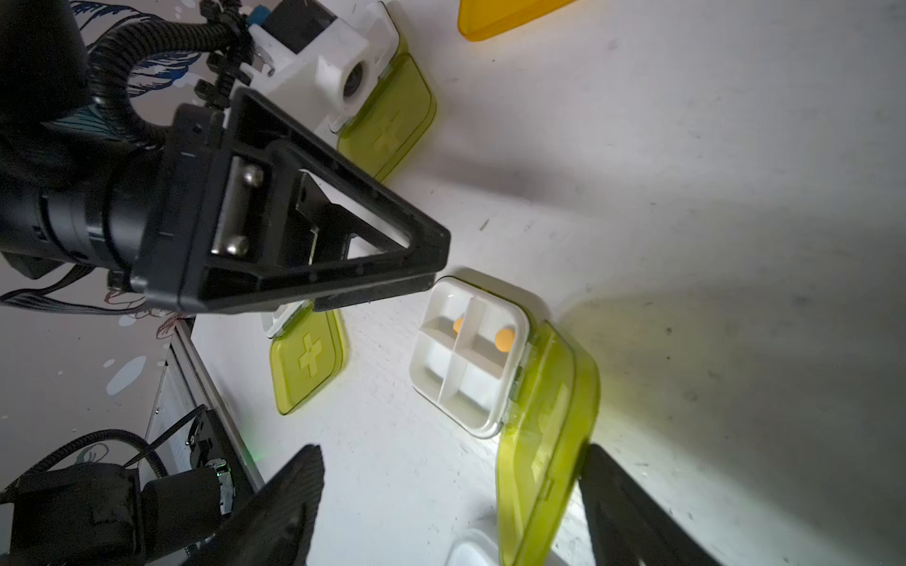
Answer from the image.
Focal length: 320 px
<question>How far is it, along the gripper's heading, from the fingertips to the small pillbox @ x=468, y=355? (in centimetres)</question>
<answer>The small pillbox @ x=468, y=355 is 8.3 centimetres ahead.</answer>
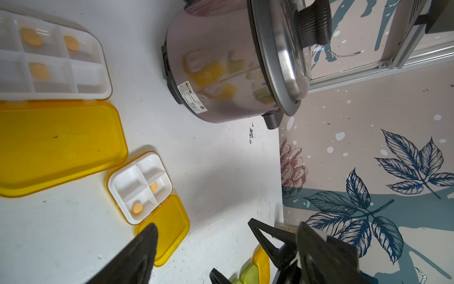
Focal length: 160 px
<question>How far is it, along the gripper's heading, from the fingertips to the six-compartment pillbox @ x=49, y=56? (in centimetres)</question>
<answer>The six-compartment pillbox @ x=49, y=56 is 9.2 centimetres ahead.</answer>
